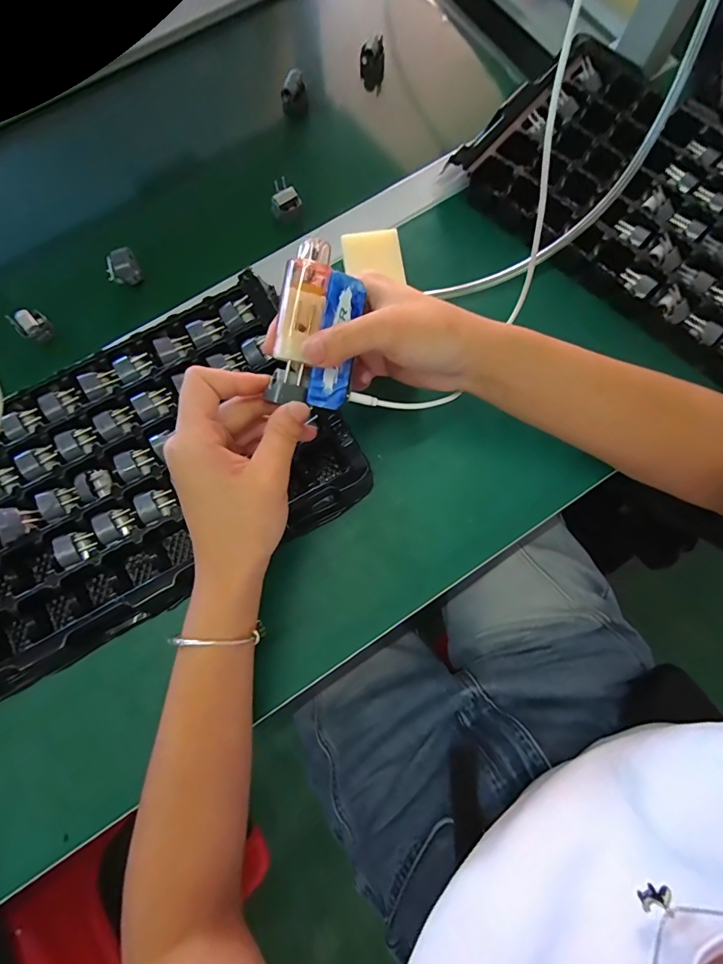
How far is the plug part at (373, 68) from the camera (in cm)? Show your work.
Edge pixels: (376, 35), (376, 94)
Actual size ≈ 6.5 cm
Size in pixels = 94 − 35 = 59 px
Focal length ≈ 440 px
Depth = focal length × actual size / size in pixels = 440 × 6.5 / 59 = 48.5 cm
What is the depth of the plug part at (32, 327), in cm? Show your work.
Edge pixels: (19, 309), (45, 341)
Actual size ≈ 3.8 cm
Size in pixels = √((45 − 19)² + (341 − 309)²) = 41 px
Depth = focal length × actual size / size in pixels = 440 × 3.8 / 41 = 40.8 cm
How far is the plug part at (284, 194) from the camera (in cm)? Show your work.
Edge pixels: (283, 176), (283, 215)
Actual size ≈ 3.8 cm
Size in pixels = 215 − 176 = 39 px
Depth = focal length × actual size / size in pixels = 440 × 3.8 / 39 = 42.9 cm
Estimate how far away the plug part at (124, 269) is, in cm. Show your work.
Edge pixels: (125, 246), (125, 286)
Actual size ≈ 3.7 cm
Size in pixels = 286 − 246 = 40 px
Depth = focal length × actual size / size in pixels = 440 × 3.7 / 40 = 40.7 cm
